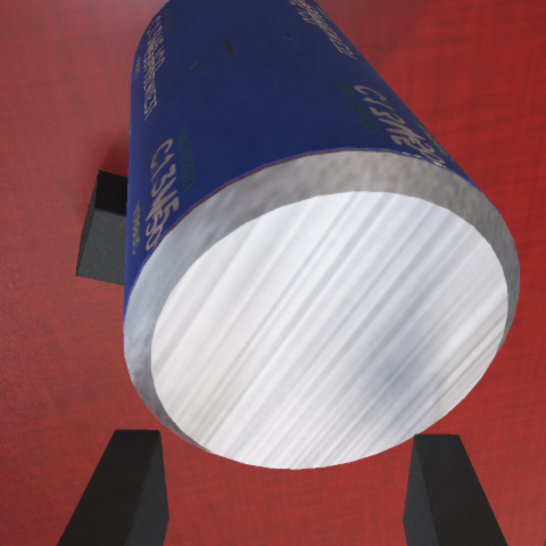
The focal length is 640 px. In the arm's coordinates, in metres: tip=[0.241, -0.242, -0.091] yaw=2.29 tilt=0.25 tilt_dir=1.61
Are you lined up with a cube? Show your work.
Cube: pixel (105, 231)
Going straight down, the gripper lands at: (284, 467)
Gap right in the picture ≈ -0.037 m
Gap up in the picture ≈ -0.005 m (measured parallel to the ground, though from here the point appears above the landing spot)
Picture right, in the arm's axes = (cos(yaw), sin(yaw)) = (cos(2.29), sin(2.29)) = (-0.659, 0.752)
Picture up, in the arm's axes = (-sin(yaw), cos(yaw)) = (-0.752, -0.659)
Move = gap right × picture right + gap up × picture up = -0.037 × (-0.659, 0.752) + (-0.005) × (-0.752, -0.659) = (0.028, -0.025) m
Target = tip + move = (0.241, -0.242) + (0.028, -0.025) = (0.269, -0.267) m
Distance to move = √(0.028² + (-0.025)²) = 0.038 m
Lined up (within 0.02 m)? 0.038 ≥ 0.02, so no
